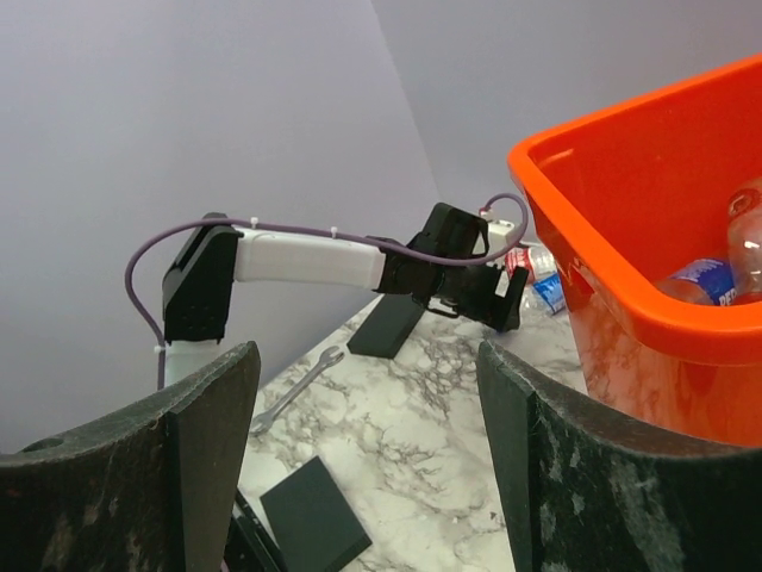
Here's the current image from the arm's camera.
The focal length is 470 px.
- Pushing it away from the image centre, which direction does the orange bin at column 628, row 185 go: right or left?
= right
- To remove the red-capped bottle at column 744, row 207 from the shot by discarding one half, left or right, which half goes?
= right
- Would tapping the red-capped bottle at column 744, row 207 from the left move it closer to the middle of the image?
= no
